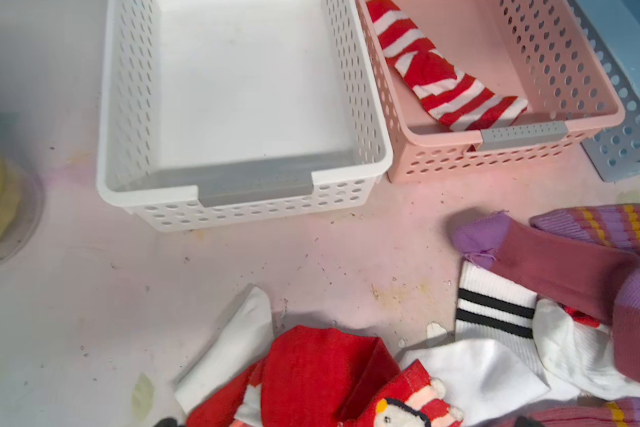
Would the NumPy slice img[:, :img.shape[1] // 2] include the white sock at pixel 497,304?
no
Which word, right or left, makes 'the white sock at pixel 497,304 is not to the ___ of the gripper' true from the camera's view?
left
